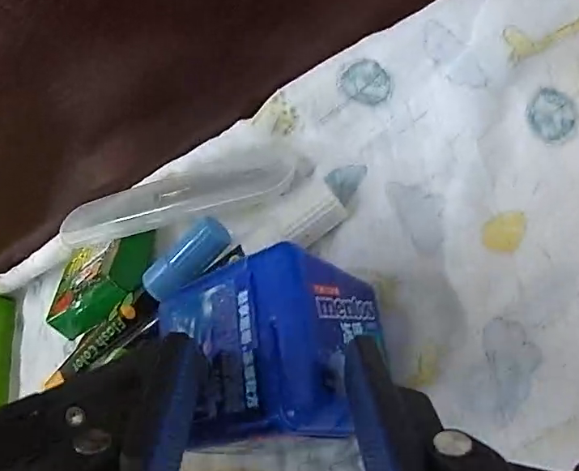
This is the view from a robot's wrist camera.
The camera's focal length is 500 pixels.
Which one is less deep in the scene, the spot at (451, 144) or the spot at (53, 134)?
the spot at (451, 144)
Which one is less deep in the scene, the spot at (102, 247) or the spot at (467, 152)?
the spot at (467, 152)
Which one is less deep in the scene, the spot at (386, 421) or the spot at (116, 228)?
the spot at (386, 421)
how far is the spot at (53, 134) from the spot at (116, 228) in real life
5.8 centimetres
